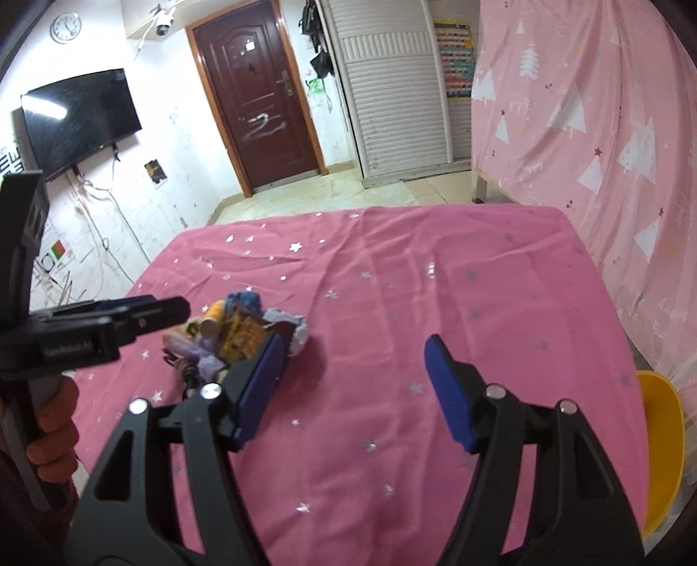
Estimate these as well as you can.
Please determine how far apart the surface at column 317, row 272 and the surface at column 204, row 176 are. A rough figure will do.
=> About 2.7 metres.
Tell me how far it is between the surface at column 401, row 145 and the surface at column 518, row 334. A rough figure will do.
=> About 2.1 metres.
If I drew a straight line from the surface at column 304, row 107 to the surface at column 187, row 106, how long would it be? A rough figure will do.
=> About 1.2 metres.
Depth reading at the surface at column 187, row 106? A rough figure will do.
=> About 1.8 metres.
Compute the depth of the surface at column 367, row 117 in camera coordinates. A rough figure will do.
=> About 1.7 metres.
